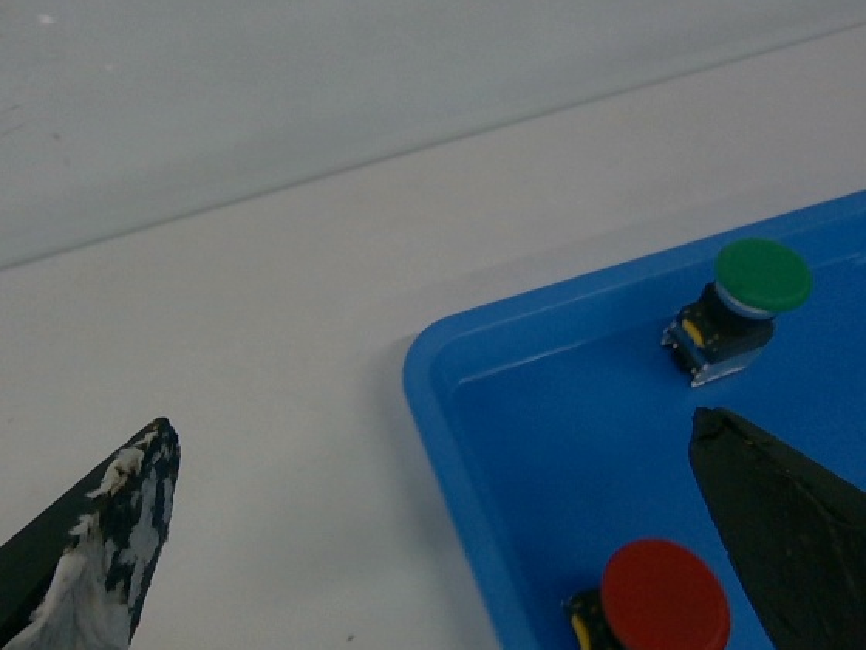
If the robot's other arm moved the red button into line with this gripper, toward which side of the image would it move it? left
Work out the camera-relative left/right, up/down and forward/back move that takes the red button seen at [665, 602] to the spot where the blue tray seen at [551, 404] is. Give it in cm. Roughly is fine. 1 left, then 4 up, then 12 forward
